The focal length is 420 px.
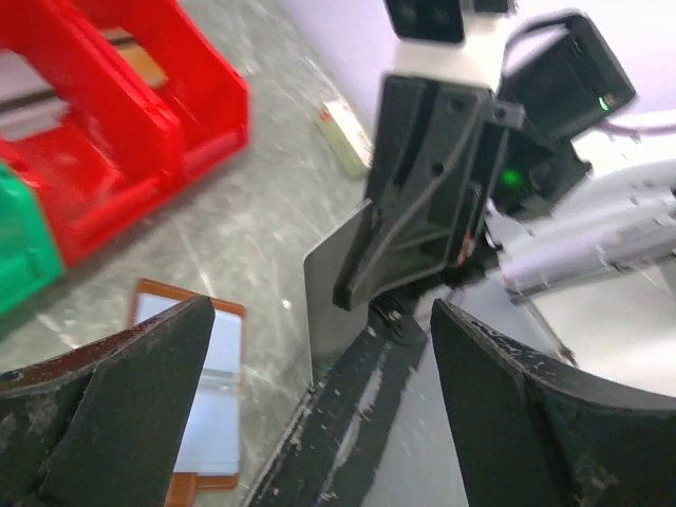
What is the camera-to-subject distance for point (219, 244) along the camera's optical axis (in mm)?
416

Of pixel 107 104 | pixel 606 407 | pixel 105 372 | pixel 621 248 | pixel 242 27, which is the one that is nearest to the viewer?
pixel 606 407

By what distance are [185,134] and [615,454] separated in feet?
1.490

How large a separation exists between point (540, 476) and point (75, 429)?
82 mm

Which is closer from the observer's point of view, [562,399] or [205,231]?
[562,399]

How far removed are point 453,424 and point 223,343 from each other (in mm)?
281

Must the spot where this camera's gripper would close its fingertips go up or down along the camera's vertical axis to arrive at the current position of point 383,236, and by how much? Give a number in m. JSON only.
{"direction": "up", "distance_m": 0.029}

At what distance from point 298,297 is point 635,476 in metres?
0.416

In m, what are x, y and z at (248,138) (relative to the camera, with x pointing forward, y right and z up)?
(0.453, -0.097, 0.129)

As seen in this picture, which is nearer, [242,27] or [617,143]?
[617,143]

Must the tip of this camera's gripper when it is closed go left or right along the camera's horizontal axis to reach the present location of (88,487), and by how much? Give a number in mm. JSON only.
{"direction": "left", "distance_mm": 48}

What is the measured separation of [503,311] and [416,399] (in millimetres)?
389

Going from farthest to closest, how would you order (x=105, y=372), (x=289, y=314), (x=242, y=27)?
(x=242, y=27) → (x=289, y=314) → (x=105, y=372)

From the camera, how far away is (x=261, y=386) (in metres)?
0.387

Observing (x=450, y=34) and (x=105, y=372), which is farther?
(x=450, y=34)

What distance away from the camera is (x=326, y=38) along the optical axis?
0.749 meters

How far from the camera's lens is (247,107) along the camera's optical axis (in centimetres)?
42.8

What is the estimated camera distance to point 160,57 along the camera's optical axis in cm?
43.0

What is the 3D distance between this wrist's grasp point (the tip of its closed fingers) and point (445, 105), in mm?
124

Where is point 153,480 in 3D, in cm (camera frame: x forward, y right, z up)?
(10.3, -4.6, -5.6)

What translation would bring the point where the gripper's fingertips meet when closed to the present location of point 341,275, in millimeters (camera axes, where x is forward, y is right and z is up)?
(59, 1, 9)

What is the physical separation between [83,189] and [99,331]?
12.0 cm

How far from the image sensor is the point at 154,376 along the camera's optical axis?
4.06 inches

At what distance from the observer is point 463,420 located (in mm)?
112

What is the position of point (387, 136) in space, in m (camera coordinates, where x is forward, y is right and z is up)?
(0.222, 0.027, 0.064)

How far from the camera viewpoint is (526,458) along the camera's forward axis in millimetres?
76

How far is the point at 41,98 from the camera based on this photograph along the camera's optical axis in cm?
33.0
